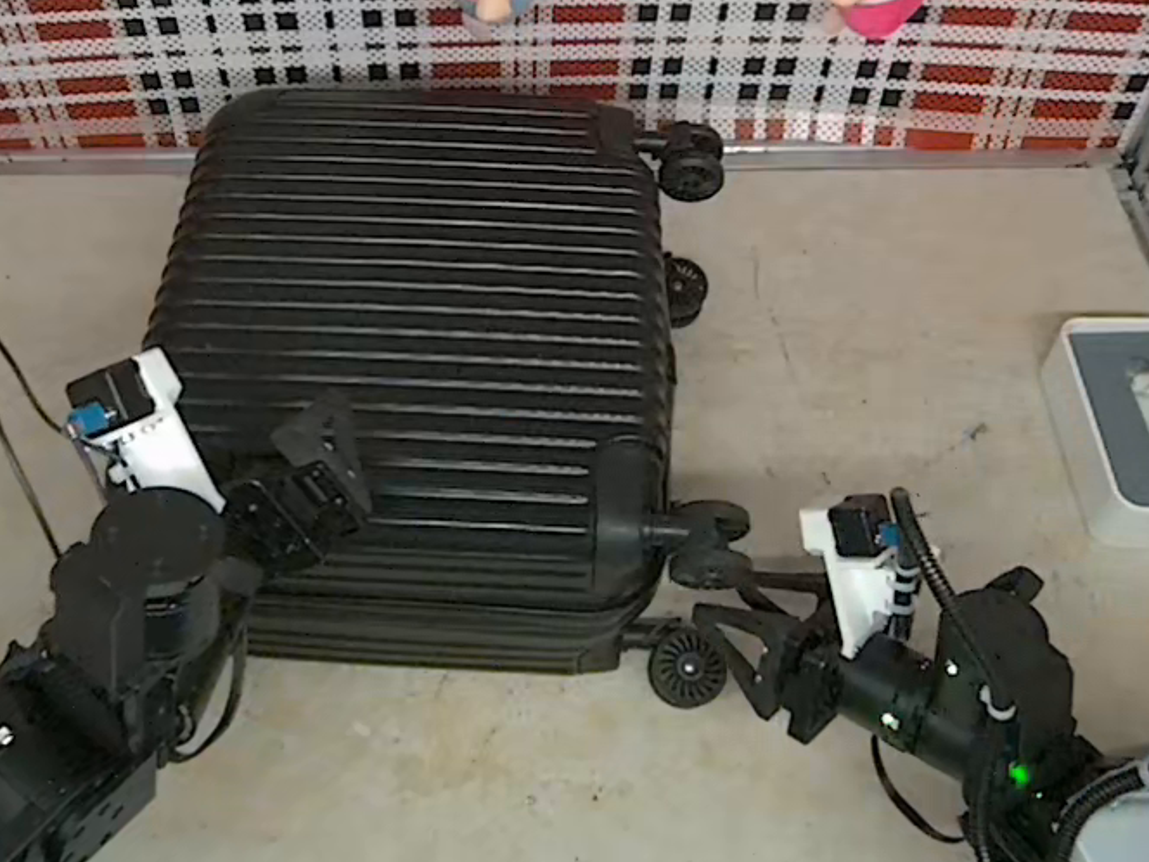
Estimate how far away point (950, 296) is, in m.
1.12
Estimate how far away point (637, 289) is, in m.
0.87
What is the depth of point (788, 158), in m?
1.30
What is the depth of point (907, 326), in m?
1.11
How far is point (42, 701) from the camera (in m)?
0.56
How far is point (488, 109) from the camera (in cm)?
99.3
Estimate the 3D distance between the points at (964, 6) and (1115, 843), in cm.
76.9
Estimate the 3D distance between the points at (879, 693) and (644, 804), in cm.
20.0
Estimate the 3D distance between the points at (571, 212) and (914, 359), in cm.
37.2
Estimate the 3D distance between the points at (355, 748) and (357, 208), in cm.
38.4
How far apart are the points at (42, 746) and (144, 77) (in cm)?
81.0
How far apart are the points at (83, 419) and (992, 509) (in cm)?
71.5
